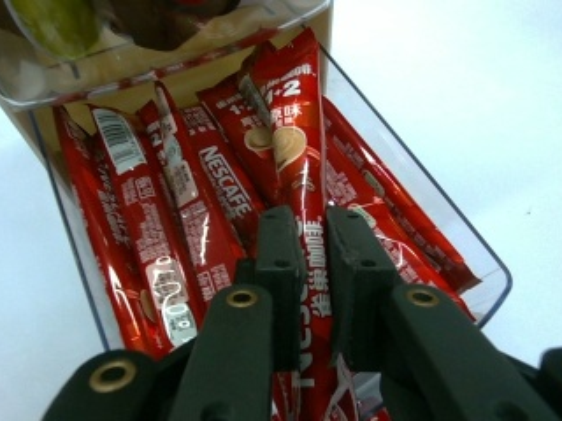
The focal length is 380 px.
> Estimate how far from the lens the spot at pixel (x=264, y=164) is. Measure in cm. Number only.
16.7
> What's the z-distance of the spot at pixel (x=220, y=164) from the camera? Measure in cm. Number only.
16.8
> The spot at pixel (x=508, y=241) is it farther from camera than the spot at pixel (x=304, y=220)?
yes
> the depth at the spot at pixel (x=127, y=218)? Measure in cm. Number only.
14.0
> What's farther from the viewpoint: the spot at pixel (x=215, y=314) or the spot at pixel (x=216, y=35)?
spot at pixel (x=216, y=35)
